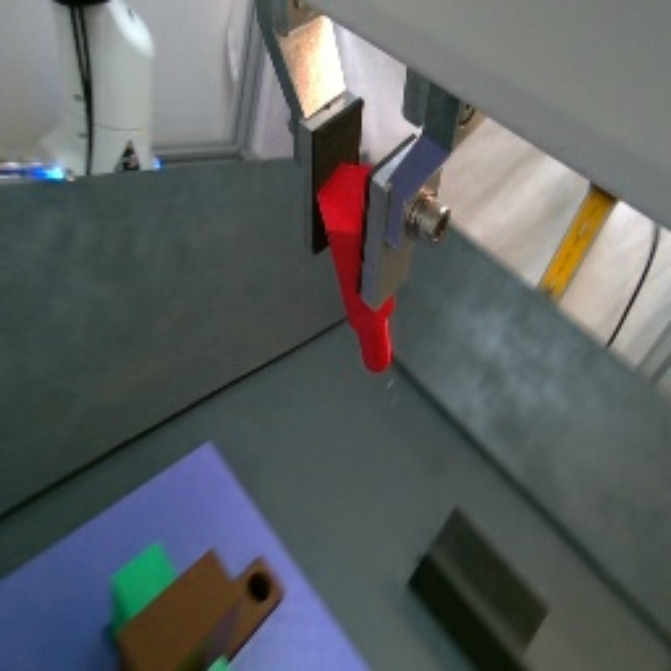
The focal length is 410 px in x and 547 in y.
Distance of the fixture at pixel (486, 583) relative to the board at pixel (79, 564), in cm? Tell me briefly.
About 39.3 cm.

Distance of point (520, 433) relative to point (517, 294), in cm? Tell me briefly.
About 16.5 cm.

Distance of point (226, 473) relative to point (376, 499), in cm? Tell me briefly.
About 19.4 cm.

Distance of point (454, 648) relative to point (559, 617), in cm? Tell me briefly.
About 15.5 cm.

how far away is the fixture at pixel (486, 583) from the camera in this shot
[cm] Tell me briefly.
Around 44.7 cm.

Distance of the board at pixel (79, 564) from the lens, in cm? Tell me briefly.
Roughly 29.7 cm from the viewpoint.

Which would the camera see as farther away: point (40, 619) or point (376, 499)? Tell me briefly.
point (376, 499)

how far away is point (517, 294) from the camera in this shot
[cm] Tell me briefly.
Roughly 64.5 cm.

